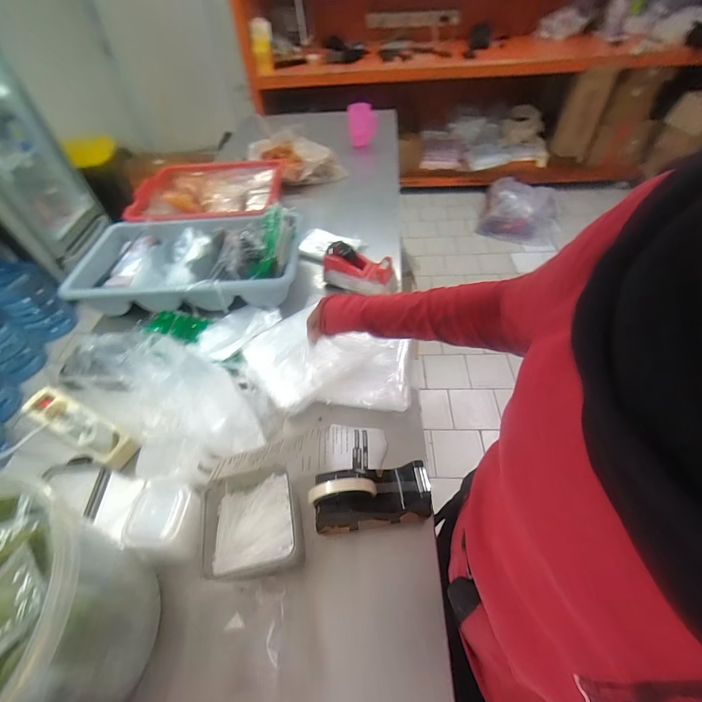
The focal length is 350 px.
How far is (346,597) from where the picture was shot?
463 millimetres

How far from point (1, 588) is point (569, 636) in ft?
1.531

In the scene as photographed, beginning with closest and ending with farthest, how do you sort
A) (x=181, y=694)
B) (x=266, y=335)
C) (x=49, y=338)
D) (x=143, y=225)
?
(x=181, y=694) < (x=266, y=335) < (x=143, y=225) < (x=49, y=338)

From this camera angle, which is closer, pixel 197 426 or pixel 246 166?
pixel 197 426

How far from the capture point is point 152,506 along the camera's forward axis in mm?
464

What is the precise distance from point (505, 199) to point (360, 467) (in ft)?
7.656

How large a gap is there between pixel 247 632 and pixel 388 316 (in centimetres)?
44.9

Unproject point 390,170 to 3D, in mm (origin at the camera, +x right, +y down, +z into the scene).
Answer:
(150, -679, 1332)

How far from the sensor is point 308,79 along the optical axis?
2.346 m

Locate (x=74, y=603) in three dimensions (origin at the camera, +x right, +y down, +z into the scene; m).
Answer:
(-0.248, 0.227, 0.317)

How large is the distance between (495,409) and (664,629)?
1468 mm

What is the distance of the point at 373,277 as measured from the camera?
76.3cm

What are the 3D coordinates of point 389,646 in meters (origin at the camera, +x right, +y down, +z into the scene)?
(0.047, 0.361, 0.432)

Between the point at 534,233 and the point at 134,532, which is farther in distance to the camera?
the point at 534,233

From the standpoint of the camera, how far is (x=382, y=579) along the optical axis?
0.481 metres

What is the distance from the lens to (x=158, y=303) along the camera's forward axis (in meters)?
0.798

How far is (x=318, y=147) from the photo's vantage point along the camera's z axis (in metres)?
1.165

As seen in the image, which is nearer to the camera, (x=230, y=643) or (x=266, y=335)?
(x=230, y=643)

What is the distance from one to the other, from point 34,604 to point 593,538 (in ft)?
1.448

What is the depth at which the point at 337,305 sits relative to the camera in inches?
22.68

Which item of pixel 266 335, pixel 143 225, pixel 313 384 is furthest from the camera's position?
pixel 143 225

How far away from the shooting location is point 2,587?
0.323m

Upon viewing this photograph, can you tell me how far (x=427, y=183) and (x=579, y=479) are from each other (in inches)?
110.04
